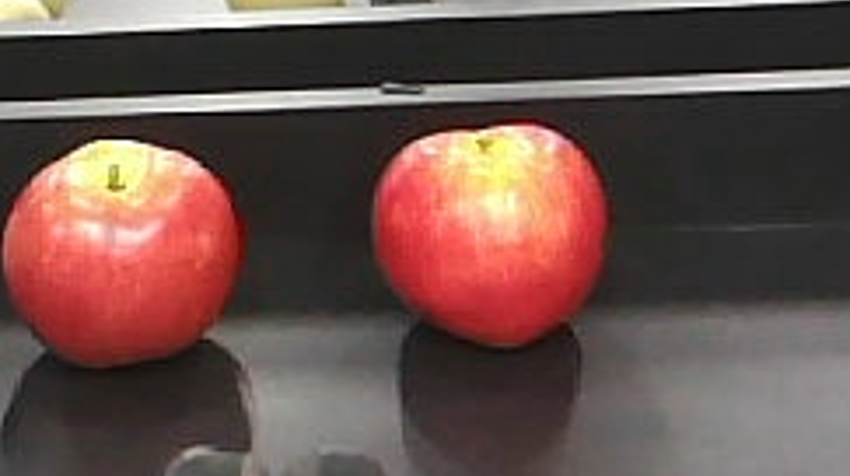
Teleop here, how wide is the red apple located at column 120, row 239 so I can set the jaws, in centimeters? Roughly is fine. 10 cm wide.
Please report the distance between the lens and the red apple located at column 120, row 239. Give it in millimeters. That's 682 mm.
